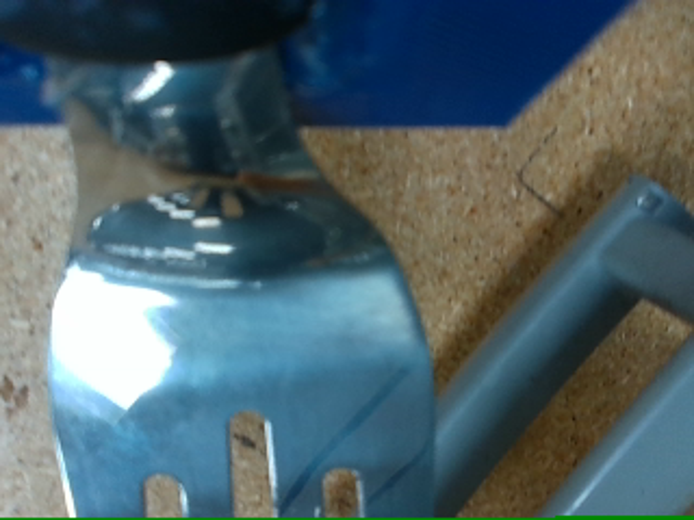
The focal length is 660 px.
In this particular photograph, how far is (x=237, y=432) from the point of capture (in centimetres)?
17.4

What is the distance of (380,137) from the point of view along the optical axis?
6.21 inches

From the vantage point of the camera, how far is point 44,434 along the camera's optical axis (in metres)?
0.166

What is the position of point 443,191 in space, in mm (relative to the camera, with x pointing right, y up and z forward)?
(21, 16, 164)

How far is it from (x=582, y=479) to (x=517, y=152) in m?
0.080

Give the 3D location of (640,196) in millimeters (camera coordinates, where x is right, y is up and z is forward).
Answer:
(60, 13, 142)

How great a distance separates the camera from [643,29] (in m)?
0.160

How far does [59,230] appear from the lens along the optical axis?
0.153 m

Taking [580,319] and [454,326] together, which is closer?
[580,319]

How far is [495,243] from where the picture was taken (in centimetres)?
16.9

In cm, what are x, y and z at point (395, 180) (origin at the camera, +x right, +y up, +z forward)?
(0.9, 1.9, 16.1)

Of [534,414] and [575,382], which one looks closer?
[534,414]

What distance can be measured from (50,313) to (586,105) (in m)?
0.138

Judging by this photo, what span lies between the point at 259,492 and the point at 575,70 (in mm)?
135

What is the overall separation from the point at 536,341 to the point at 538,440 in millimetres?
52

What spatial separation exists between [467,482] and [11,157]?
0.418 feet

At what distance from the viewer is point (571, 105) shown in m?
0.162

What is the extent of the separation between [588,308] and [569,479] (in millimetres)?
43

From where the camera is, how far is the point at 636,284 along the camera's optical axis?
135 mm

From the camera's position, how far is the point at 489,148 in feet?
0.533

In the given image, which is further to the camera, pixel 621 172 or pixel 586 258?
pixel 621 172
